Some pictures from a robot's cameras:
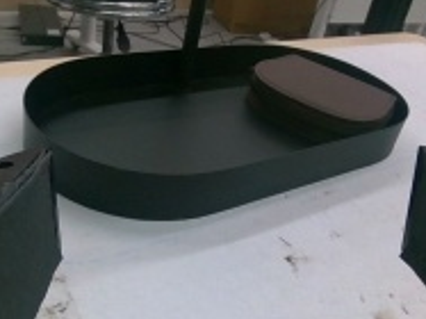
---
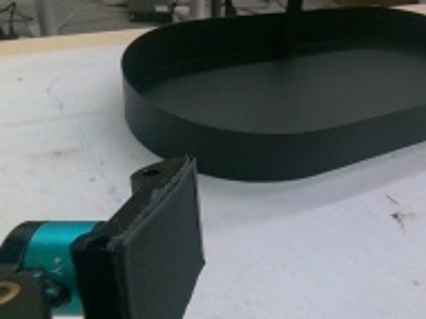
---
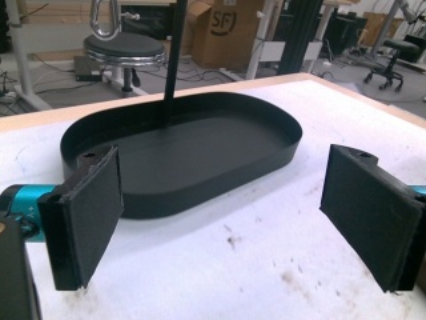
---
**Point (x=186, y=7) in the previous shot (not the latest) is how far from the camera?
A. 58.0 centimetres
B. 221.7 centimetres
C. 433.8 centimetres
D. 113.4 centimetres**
B

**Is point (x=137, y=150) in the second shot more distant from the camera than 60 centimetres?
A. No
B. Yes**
A

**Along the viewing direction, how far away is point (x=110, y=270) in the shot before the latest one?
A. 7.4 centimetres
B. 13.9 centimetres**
A

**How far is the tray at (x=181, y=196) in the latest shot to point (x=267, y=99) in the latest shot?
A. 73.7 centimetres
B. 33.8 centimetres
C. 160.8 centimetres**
B

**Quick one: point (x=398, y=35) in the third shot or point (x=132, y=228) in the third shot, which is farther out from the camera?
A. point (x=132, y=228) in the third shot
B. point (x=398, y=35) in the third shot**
B

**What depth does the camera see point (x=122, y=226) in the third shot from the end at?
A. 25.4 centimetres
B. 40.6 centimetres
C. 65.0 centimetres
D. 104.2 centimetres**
A

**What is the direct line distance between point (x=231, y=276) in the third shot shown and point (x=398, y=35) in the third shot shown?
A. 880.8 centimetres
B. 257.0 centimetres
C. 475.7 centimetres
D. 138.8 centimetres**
C

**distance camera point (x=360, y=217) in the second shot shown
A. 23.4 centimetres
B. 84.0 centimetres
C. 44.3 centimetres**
A

